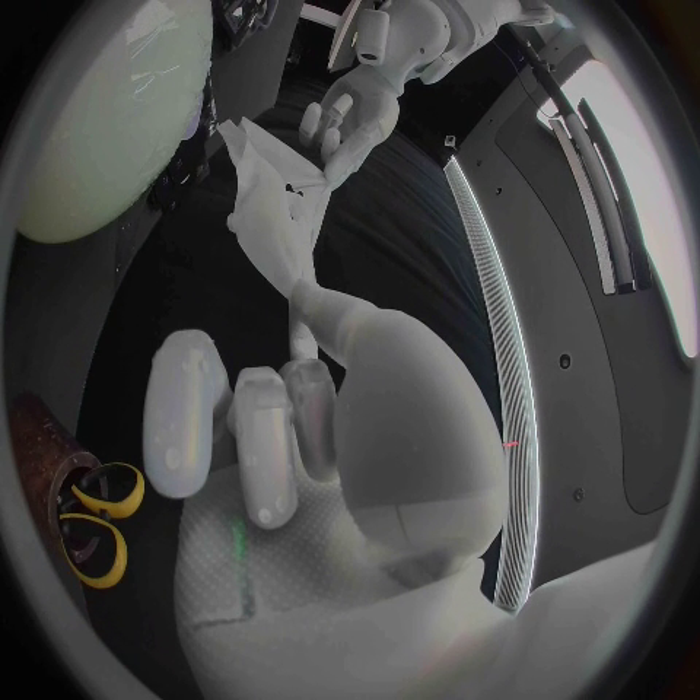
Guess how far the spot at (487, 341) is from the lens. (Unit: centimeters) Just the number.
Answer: 116.5
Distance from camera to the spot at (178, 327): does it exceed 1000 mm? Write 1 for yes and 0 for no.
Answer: 0
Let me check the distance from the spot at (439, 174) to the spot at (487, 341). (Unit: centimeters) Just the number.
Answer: 158.8
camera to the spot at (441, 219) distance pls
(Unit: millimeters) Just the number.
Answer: 1312
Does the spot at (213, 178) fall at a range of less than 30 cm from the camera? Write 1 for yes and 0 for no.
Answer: 0
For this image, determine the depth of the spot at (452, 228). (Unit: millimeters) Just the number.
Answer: 1377
